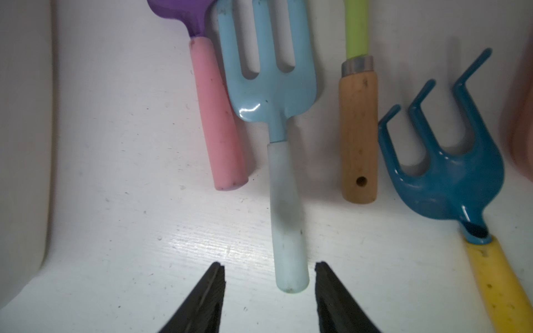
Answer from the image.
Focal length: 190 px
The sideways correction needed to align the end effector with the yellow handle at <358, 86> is 6cm to the right.
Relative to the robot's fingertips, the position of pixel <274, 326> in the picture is lower.
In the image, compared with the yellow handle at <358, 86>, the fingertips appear lower.
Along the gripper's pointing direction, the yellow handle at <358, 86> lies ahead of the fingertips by 6cm.
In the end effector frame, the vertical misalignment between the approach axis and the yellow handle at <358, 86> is 8cm up.
